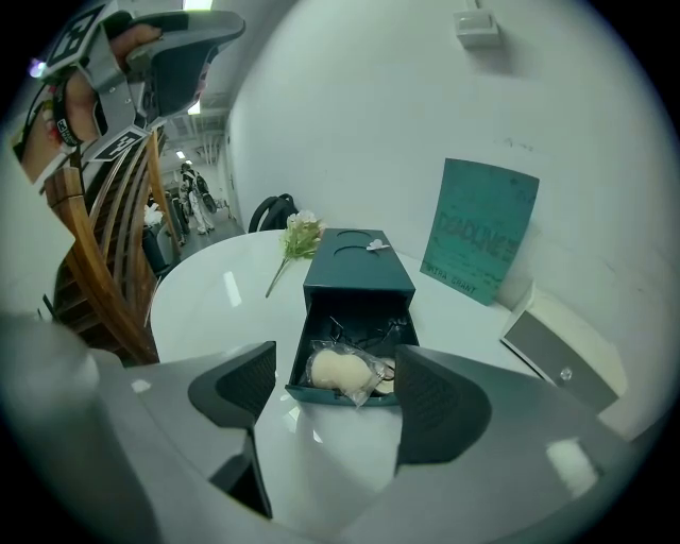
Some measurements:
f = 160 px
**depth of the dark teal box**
0.223 m.

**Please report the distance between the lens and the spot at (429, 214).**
It's about 0.343 m away.

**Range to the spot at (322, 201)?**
Roughly 0.649 m from the viewpoint.

